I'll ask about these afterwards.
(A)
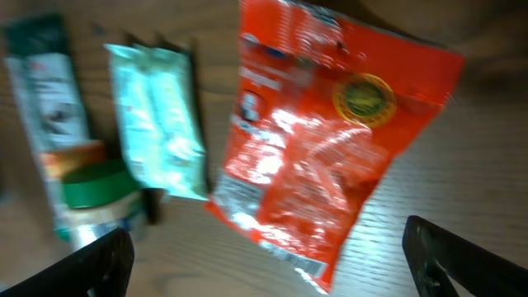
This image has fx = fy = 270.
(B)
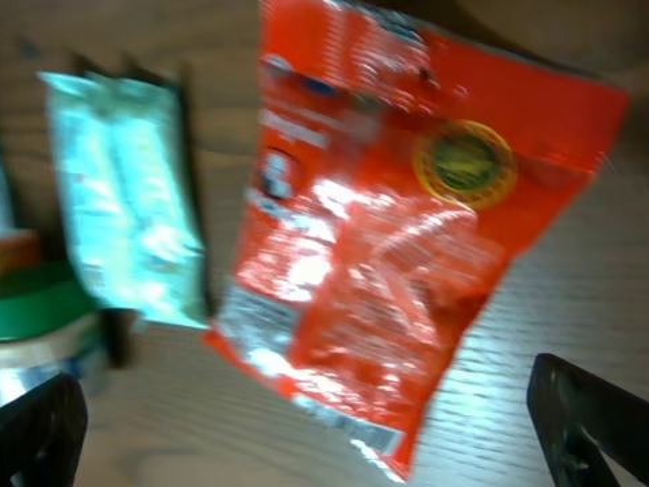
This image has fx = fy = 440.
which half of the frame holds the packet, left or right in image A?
left
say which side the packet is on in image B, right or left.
left
